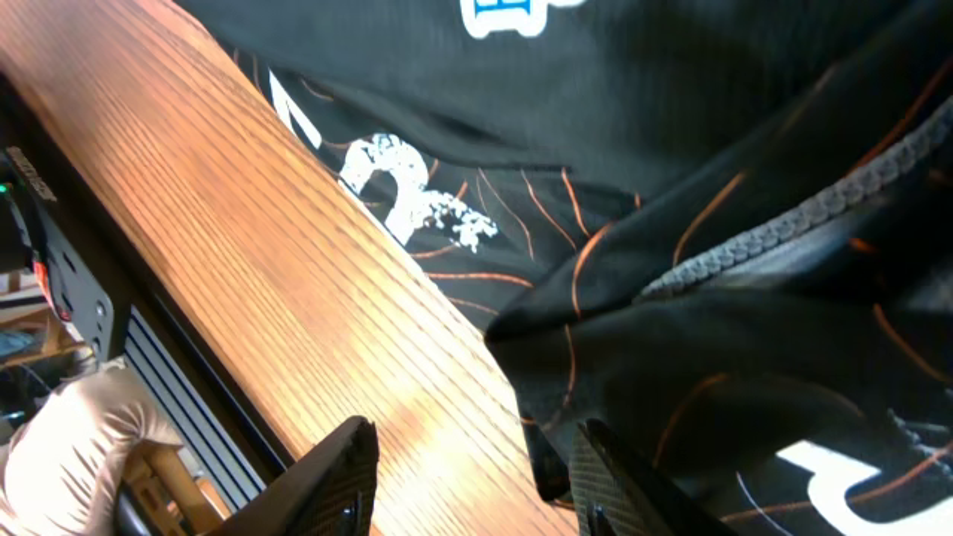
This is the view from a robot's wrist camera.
Prompt: How far does the hand have to reach forward to get level with the dark garment at (693, 146)?
Response: 1.0 cm

Prompt: In gripper terms, how much left/right and up/down until the tool tip points at the dark garment at (693, 146)?
Response: 3.7 cm right and 5.6 cm up

